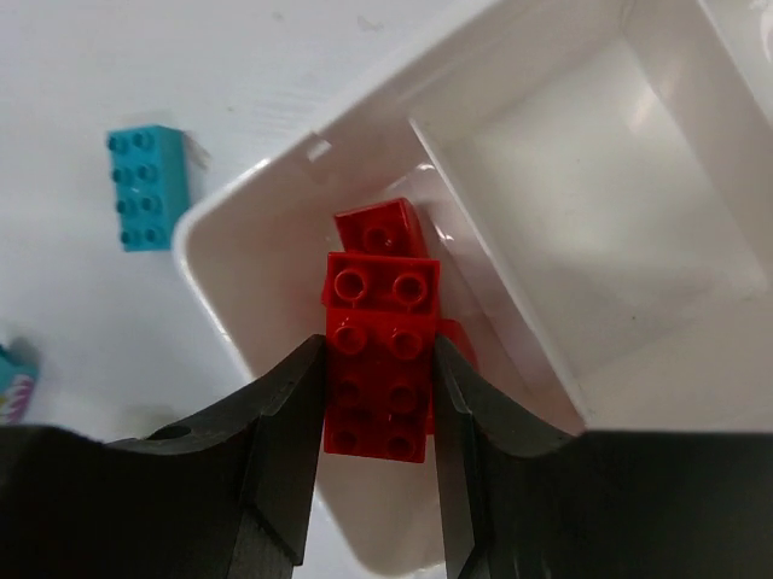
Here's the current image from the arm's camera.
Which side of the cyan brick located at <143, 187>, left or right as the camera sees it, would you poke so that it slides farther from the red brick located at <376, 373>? right
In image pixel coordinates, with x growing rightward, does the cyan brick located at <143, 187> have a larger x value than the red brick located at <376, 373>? no
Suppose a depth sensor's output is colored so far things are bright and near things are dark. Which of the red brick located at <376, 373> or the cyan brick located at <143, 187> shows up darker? the red brick
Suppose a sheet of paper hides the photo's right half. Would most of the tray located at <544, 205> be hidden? yes
